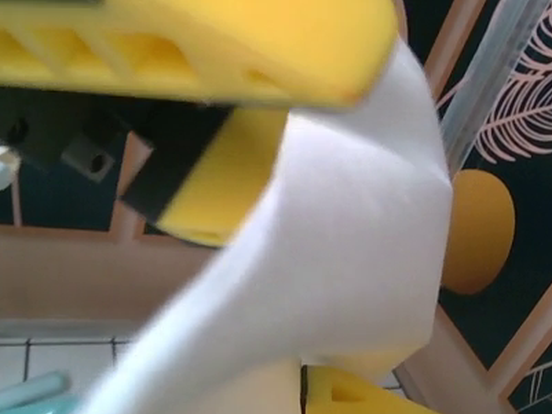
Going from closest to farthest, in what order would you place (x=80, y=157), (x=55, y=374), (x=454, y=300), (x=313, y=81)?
(x=313, y=81) < (x=80, y=157) < (x=55, y=374) < (x=454, y=300)

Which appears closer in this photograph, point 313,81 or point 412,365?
point 313,81

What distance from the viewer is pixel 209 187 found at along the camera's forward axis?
6.18 inches

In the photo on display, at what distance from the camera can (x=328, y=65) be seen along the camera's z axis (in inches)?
2.51

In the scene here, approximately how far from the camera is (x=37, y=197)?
0.65 meters

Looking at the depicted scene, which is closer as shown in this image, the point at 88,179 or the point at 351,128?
the point at 351,128

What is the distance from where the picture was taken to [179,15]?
0.183ft

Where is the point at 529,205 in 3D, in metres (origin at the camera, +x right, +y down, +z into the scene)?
(0.313, -0.002, 0.663)

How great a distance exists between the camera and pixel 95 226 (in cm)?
69.6

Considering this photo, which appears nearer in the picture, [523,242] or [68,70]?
[68,70]

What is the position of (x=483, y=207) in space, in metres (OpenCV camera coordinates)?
(0.282, 0.000, 0.729)

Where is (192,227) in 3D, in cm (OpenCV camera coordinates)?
(-2.4, 0.6, 15.4)

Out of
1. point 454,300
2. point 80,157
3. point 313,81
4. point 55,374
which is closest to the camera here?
point 313,81

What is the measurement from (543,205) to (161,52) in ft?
2.19

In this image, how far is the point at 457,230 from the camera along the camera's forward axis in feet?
2.53

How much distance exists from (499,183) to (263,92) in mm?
708

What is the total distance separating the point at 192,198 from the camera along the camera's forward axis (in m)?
0.16

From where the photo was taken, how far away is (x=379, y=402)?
77 millimetres

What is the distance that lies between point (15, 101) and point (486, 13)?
68.7 cm

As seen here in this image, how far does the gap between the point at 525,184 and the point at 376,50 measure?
672mm

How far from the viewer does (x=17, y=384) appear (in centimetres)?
59.6

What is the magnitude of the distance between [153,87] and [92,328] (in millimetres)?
701

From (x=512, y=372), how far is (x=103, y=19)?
0.72 m
